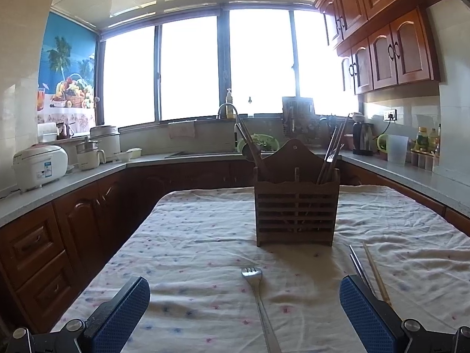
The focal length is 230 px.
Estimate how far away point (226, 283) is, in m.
0.31
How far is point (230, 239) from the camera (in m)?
0.43
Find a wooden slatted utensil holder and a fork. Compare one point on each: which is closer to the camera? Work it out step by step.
Wooden slatted utensil holder: at (296, 210), depth: about 38.2 cm
Fork: at (252, 274), depth: about 30.7 cm
Compare the depths: 30.7 < 38.2
Closer to the camera: fork
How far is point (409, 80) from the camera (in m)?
0.83
